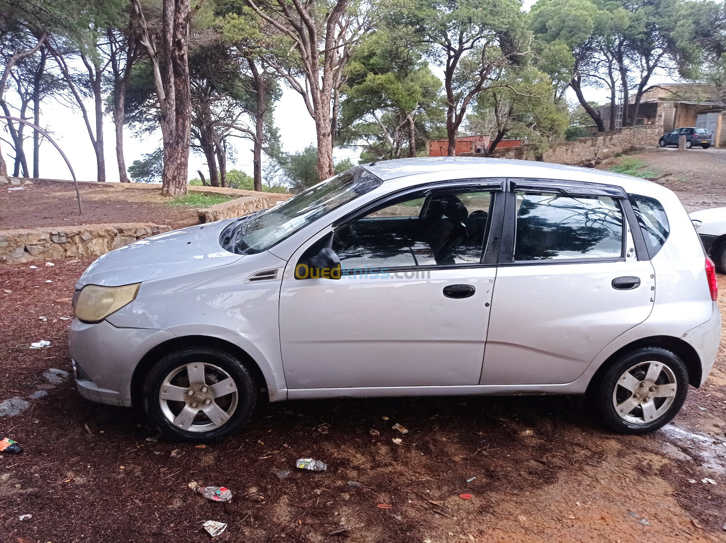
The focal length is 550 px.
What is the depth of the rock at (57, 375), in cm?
416.0
